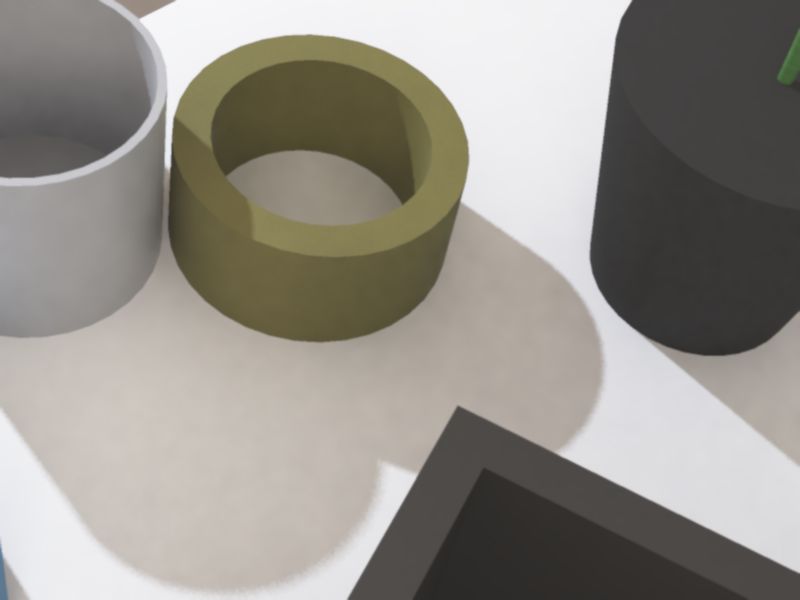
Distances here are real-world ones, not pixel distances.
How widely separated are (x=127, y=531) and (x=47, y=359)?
70 millimetres

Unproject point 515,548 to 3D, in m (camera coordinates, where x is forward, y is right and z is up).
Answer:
(0.391, 0.029, -0.063)

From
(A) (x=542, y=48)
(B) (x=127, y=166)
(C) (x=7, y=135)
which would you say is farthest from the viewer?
(A) (x=542, y=48)

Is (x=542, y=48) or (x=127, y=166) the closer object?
(x=127, y=166)

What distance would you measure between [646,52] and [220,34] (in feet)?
0.640

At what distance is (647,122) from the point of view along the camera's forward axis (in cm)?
47.7

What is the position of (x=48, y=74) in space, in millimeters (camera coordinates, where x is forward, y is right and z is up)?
(541, -123, 79)

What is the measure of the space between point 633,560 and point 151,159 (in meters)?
0.209

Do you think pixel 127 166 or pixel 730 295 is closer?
pixel 127 166

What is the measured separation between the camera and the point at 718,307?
523mm

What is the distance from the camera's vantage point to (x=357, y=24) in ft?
2.072

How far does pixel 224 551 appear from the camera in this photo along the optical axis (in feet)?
1.578

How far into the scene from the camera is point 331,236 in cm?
50.1

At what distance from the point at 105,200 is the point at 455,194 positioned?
118 millimetres

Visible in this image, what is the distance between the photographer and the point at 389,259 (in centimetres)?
50.6

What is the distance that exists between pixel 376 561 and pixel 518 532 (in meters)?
0.048

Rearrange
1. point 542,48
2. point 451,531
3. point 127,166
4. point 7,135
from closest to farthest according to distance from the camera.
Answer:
point 451,531, point 127,166, point 7,135, point 542,48

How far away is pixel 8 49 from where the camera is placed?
0.529m

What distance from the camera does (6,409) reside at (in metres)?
0.500

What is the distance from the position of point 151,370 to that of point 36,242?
6.4cm

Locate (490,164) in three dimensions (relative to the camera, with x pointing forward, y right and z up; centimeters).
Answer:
(59.6, 3.5, 5.2)

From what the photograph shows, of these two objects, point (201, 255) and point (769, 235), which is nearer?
point (769, 235)

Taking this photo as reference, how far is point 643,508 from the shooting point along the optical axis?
14.62 inches
